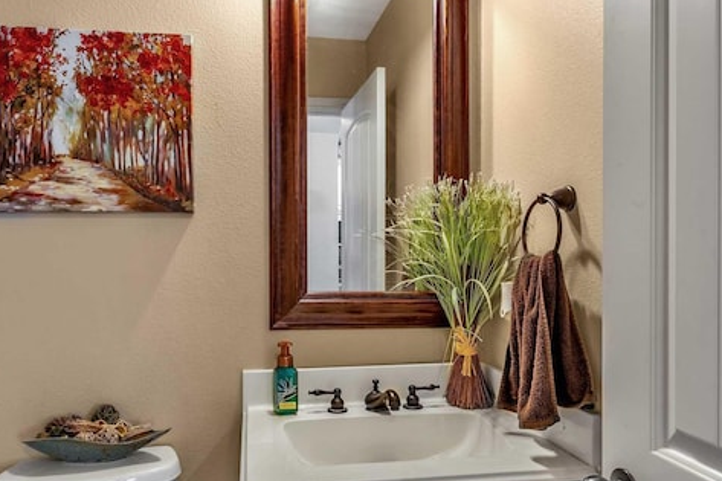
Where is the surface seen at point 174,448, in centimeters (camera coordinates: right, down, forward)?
(-51, 57, 155)

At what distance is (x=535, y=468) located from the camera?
1.12 m

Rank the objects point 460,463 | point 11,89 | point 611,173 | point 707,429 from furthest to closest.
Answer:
1. point 11,89
2. point 460,463
3. point 611,173
4. point 707,429

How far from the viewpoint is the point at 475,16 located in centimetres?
175

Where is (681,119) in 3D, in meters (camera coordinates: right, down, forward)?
(0.36, -0.14, 0.68)

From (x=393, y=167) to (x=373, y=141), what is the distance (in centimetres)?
9

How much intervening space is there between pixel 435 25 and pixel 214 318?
1.06 m

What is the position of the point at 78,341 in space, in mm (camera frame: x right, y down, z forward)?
(-758, 270, 1517)

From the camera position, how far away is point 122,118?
1551mm

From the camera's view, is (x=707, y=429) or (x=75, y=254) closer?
(x=707, y=429)

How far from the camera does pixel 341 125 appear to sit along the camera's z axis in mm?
1641

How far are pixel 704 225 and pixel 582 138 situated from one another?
616mm

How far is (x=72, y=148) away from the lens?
1.52 m

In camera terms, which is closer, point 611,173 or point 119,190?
point 611,173

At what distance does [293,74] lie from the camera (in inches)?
64.0

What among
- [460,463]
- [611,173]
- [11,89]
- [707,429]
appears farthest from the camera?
[11,89]

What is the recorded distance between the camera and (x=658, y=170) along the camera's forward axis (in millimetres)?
714

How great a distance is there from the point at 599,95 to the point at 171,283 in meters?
1.13

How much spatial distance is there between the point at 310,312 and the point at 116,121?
0.74 m

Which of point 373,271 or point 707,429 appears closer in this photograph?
point 707,429

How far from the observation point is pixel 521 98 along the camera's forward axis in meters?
1.49

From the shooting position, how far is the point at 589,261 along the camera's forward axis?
118cm

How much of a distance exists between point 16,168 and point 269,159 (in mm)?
660
